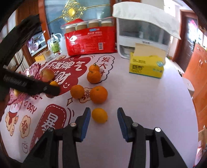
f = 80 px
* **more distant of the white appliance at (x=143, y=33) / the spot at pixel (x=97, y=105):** the white appliance at (x=143, y=33)
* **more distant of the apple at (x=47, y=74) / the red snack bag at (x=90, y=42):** the red snack bag
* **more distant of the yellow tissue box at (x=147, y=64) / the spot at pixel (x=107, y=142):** the yellow tissue box at (x=147, y=64)
